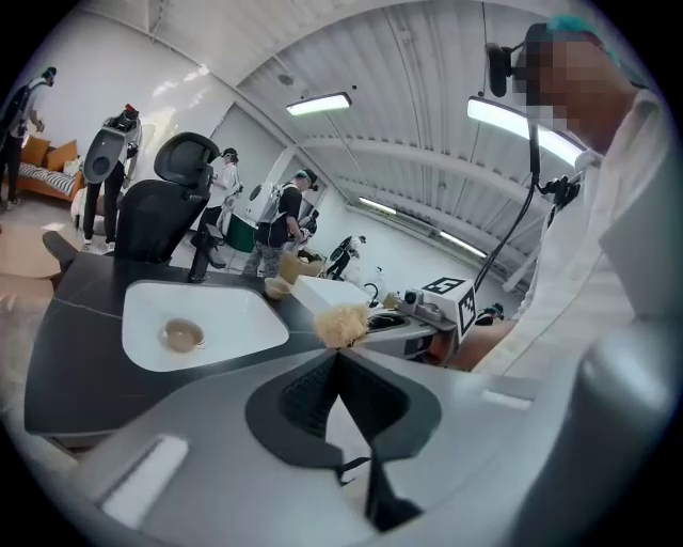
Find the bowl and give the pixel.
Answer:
[183, 337]

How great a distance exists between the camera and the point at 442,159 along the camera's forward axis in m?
1.672

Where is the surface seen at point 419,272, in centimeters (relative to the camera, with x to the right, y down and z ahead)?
(222.6, 5.5, 408.8)

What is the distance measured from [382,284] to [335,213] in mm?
2549

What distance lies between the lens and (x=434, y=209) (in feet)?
10.286

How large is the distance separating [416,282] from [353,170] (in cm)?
328.5

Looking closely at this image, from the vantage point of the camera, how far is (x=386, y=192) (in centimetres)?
365.0

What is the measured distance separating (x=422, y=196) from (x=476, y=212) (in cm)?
114.9

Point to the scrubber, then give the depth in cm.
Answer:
(344,324), 14.2 cm

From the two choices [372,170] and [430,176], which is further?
[372,170]

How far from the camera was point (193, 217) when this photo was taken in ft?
2.050

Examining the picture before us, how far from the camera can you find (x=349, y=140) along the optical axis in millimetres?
2414

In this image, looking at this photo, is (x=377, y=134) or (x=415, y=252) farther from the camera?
(x=415, y=252)

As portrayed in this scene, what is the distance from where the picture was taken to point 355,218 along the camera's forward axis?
5.007 metres

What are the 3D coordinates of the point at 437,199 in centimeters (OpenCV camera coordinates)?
(198.6, -143.6, 277.7)

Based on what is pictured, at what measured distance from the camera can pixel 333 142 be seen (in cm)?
259.8

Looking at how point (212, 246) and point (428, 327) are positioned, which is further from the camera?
point (212, 246)

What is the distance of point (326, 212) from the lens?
464.8cm

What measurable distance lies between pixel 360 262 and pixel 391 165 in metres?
2.876
